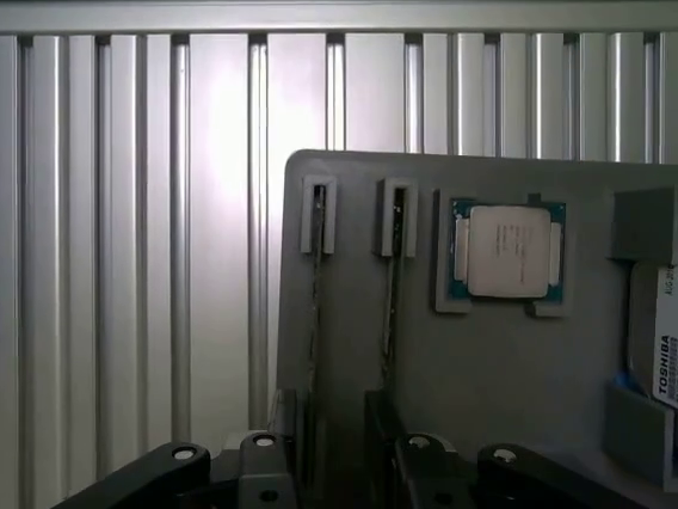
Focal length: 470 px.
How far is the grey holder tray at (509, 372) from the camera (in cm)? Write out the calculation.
Real size ≈ 16.9 cm
Edges: (279, 317), (624, 332)
Size in the image = √((624 - 279)² + (332 - 317)²) = 345 px
Distance = focal length · real size / size in the image = 470 · 16.9 / 345 = 23.0 cm
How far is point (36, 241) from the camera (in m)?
0.240
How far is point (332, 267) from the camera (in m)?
0.230
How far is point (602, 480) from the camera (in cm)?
22.8
